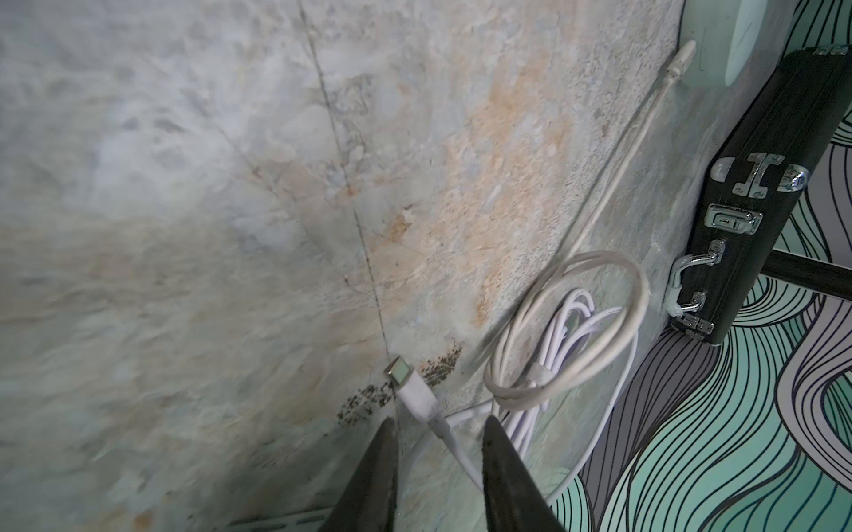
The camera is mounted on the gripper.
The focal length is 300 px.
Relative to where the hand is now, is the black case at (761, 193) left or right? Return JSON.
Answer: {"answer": "right"}
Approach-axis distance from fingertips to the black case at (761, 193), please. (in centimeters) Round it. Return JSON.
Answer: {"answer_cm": 21}
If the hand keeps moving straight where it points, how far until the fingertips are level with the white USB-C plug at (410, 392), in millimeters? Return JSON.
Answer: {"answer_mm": 20}
